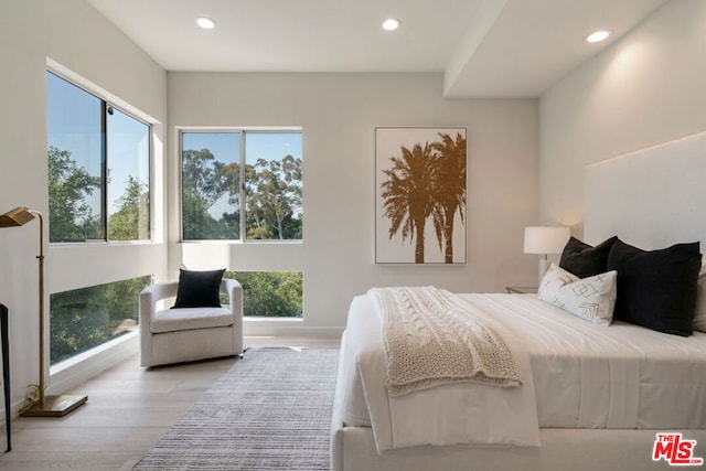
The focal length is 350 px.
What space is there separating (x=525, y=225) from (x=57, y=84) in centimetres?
445

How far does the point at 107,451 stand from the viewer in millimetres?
1838

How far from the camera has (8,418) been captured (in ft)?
5.95

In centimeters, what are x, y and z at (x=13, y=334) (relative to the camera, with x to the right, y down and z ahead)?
(-211, 62, 215)

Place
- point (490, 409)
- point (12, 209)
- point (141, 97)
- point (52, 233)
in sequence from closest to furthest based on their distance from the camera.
1. point (490, 409)
2. point (12, 209)
3. point (52, 233)
4. point (141, 97)

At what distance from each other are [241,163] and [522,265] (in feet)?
11.1

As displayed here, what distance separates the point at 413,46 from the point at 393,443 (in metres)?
3.29

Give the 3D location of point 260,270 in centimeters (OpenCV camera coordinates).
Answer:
(-104, 40, 391)

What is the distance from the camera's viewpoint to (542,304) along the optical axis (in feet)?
7.63

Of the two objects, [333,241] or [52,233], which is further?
[333,241]

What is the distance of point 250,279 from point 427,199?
2.20 m

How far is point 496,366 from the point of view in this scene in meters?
1.39

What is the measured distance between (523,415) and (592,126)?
2.67 metres

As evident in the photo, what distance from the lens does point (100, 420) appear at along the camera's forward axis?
2.13 m

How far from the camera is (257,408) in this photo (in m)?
2.25

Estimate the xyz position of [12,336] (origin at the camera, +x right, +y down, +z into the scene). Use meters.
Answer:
(-2.11, 0.63, 2.14)

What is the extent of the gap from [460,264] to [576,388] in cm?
247

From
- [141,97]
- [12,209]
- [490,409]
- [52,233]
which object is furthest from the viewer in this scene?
[141,97]

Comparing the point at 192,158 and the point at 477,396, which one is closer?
the point at 477,396

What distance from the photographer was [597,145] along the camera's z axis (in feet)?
9.55

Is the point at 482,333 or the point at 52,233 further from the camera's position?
the point at 52,233

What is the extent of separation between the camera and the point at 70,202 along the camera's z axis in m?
2.72

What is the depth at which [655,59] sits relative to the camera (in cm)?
233
